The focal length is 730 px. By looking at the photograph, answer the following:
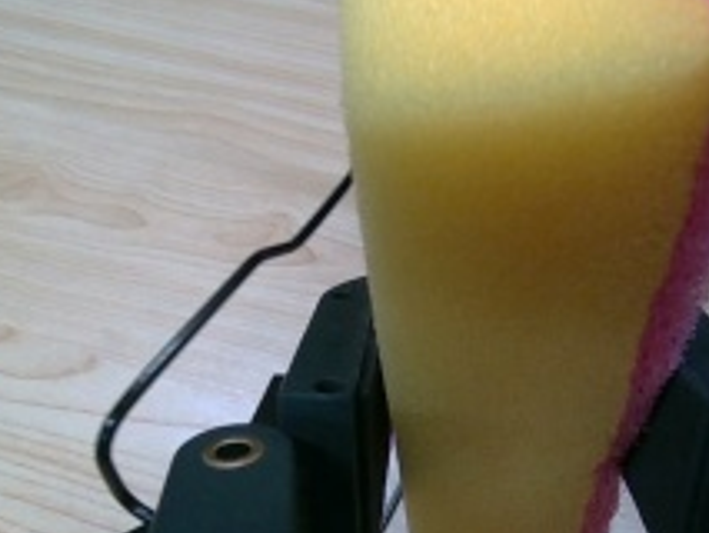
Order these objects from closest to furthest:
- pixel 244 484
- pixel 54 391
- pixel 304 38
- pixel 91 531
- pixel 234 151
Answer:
1. pixel 244 484
2. pixel 91 531
3. pixel 54 391
4. pixel 234 151
5. pixel 304 38

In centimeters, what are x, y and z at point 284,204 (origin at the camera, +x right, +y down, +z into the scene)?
(-2.5, -2.2, 27.3)

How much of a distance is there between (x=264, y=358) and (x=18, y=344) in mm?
81

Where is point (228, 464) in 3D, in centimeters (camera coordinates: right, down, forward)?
(-1.1, 1.8, 6.7)

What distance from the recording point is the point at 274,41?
34.9 cm

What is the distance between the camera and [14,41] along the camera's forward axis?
1.223 ft

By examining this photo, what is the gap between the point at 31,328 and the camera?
247 mm

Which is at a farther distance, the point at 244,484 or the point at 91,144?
the point at 91,144

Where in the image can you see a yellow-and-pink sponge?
[537,248]

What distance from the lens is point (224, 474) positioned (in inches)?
2.58

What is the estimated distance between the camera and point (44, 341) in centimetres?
24.3

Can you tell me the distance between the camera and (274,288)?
9.67 inches

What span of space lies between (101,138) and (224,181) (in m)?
0.064

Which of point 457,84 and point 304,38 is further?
point 304,38

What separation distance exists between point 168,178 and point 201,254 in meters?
0.047

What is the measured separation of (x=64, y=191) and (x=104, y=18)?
0.127 m

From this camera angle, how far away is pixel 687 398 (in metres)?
0.069

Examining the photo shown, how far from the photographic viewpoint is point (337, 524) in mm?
75
